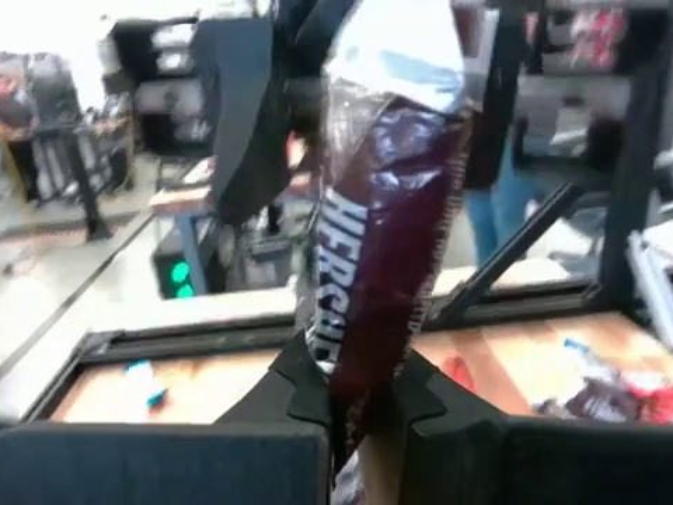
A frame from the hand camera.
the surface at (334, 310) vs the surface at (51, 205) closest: the surface at (334, 310)
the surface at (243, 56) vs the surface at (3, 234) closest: the surface at (243, 56)
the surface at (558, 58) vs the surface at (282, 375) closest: the surface at (282, 375)
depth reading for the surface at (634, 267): 585 millimetres
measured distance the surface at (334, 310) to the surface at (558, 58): 130 millimetres
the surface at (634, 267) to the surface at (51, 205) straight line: 5413 millimetres
